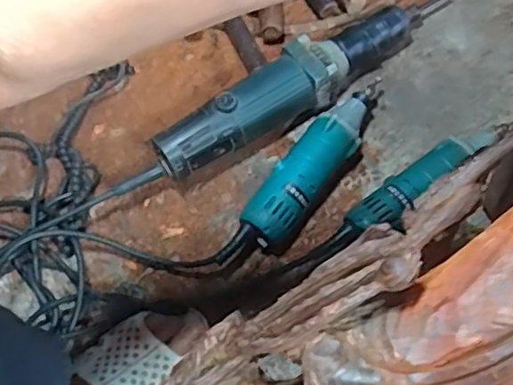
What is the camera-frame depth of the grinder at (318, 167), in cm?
67.6
